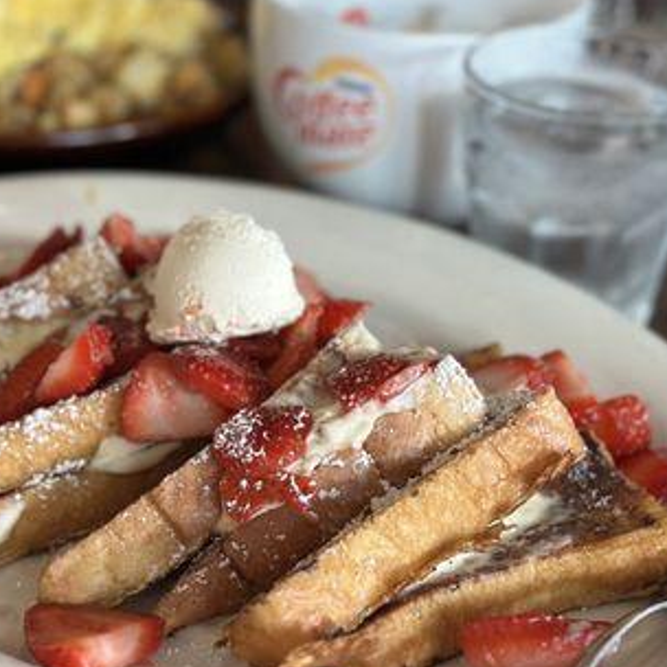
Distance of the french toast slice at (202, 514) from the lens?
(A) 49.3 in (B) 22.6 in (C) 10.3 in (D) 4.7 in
(B)
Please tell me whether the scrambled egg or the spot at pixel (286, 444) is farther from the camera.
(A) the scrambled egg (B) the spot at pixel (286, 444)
(A)
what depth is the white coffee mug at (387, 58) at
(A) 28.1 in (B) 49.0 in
(A)
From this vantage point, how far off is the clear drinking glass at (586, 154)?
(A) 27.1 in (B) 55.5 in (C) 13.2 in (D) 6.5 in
(A)
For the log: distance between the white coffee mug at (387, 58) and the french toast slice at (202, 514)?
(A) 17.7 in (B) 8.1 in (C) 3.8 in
(B)
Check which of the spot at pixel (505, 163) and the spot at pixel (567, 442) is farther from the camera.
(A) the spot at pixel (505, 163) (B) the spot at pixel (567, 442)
(A)
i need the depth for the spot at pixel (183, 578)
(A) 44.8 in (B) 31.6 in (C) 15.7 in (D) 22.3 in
(D)
